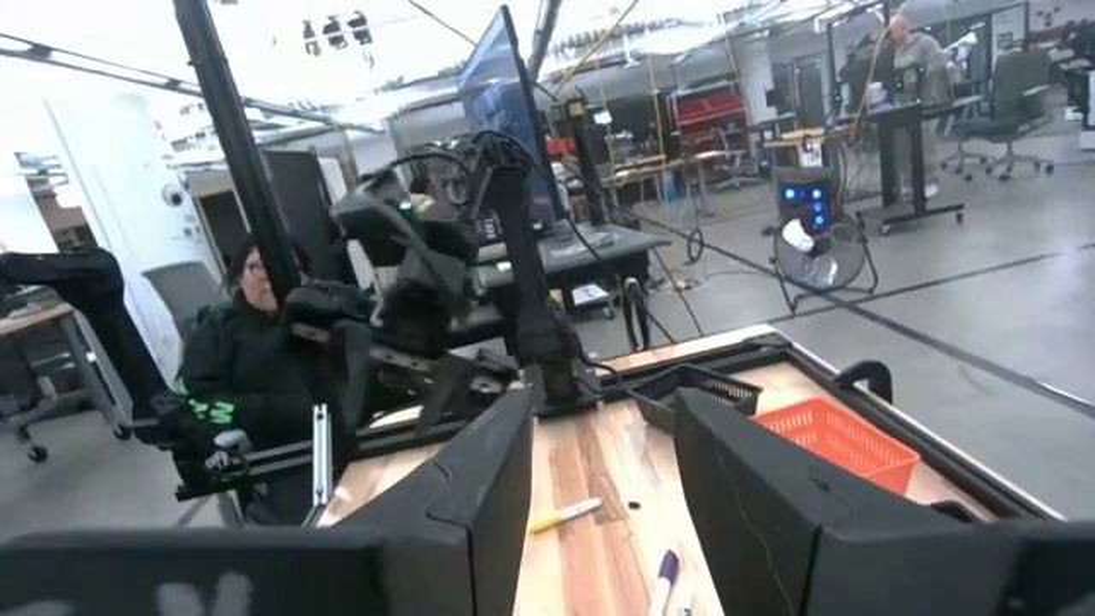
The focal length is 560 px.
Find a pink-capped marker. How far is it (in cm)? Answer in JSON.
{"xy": [671, 563], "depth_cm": 52.4}
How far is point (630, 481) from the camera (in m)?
0.675
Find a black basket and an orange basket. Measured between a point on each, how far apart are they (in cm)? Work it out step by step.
Black basket: at (644, 390), depth ≈ 81.2 cm
Orange basket: at (811, 421), depth ≈ 65.3 cm
Offset in the image plane ≈ 17.2 cm
Depth offset = 81.2 − 65.3 = 15.9 cm
Total distance = √(offset in the image plane² + depth offset²) = √(17.2² + 15.9²) = 23.4 cm
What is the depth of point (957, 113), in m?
4.375
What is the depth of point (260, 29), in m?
4.293
